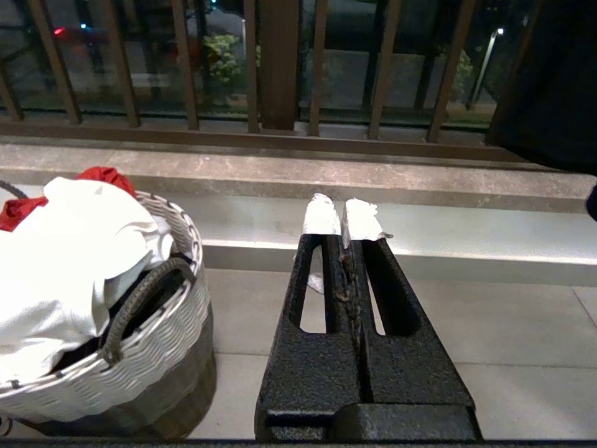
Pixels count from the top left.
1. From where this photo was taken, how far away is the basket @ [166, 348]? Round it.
52 cm
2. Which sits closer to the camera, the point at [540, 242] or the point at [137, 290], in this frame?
the point at [137, 290]
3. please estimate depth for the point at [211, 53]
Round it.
80 cm
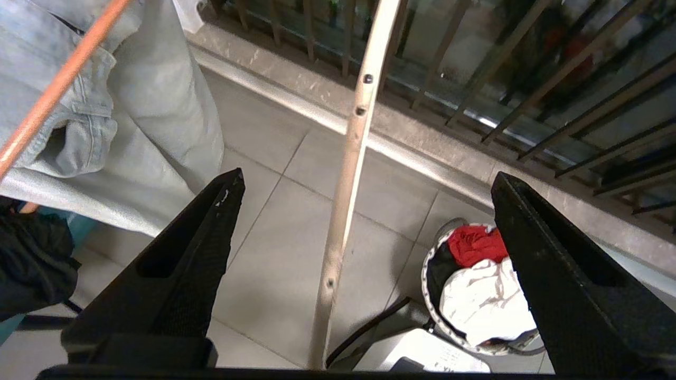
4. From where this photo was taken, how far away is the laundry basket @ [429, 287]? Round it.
100 cm
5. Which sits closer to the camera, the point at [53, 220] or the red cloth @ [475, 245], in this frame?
the point at [53, 220]
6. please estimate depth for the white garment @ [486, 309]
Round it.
90 cm
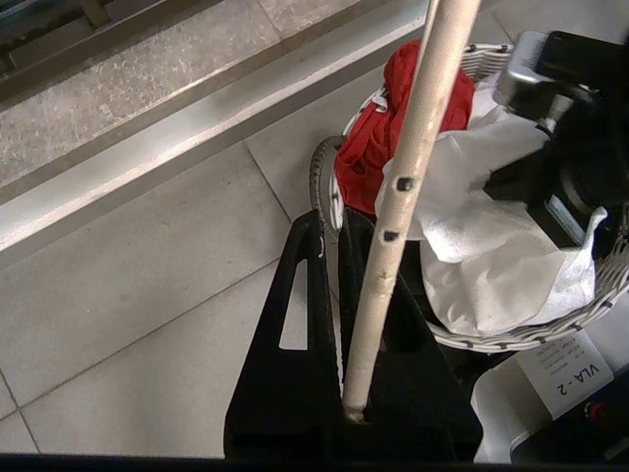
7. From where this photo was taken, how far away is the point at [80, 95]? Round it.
54 cm
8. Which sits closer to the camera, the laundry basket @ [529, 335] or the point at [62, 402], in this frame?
the laundry basket @ [529, 335]
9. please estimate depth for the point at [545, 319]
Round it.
46 cm
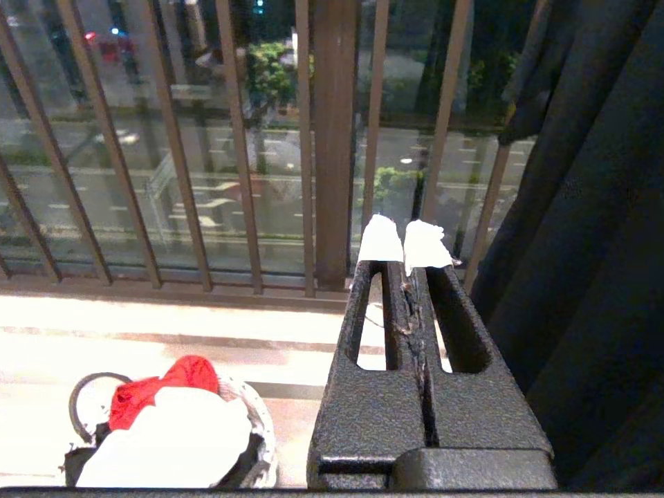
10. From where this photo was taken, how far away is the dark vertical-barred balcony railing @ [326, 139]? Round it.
87 cm
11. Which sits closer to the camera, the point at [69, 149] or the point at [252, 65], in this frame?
the point at [252, 65]
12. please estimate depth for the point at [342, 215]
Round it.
99 cm
